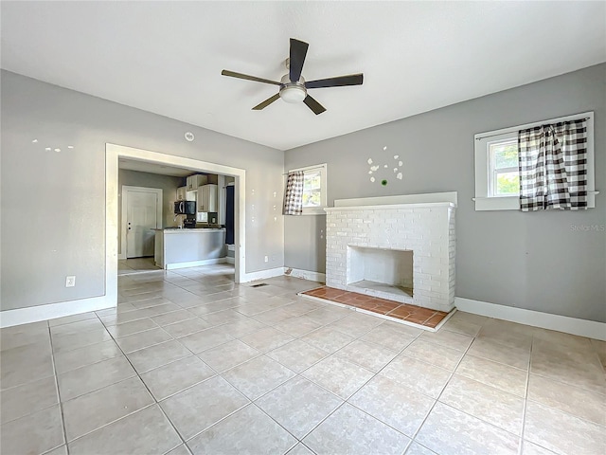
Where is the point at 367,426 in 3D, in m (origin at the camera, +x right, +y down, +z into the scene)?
(0.37, 1.12, 1.44)

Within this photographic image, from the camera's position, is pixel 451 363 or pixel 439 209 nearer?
pixel 451 363

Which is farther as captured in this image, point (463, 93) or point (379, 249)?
point (379, 249)

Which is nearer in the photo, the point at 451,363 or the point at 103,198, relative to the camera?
the point at 451,363

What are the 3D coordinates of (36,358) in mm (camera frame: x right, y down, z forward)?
(-2207, 1086, 2113)

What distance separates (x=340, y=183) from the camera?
4793 mm

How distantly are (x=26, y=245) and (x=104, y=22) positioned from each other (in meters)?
2.53

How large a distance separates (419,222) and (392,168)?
3.57 ft

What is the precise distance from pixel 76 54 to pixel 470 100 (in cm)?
447

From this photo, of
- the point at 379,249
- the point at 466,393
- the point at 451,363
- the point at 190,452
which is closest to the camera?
the point at 190,452

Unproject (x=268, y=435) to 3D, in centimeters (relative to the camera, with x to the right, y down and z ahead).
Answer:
(-19, 111, 137)

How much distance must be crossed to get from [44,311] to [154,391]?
237 cm

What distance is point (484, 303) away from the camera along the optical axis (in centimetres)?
324

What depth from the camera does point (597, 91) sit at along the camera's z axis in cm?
258

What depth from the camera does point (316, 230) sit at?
17.1 ft

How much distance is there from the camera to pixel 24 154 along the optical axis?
2.86 meters

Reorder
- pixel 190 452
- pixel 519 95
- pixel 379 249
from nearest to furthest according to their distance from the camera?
pixel 190 452
pixel 519 95
pixel 379 249

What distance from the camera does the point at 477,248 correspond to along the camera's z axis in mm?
3295

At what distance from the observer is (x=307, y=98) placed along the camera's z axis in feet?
9.00

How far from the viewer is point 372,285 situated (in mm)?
4219

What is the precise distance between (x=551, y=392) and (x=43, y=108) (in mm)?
5486

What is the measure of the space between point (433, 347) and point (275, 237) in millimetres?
3794

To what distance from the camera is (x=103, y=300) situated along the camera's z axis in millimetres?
3355
